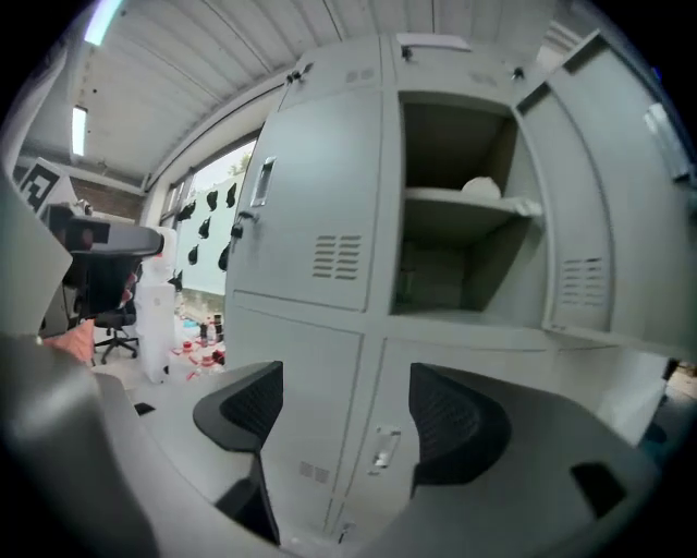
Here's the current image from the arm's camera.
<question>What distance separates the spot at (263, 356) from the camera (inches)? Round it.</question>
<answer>10</answer>
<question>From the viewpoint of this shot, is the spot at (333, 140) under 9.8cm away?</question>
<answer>No</answer>
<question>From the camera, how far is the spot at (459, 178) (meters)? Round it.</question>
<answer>0.46</answer>
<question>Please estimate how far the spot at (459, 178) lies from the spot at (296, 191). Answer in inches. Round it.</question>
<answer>23</answer>
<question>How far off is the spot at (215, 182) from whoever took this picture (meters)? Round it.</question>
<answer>1.44</answer>
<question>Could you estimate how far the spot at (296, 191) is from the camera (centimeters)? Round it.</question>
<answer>24</answer>
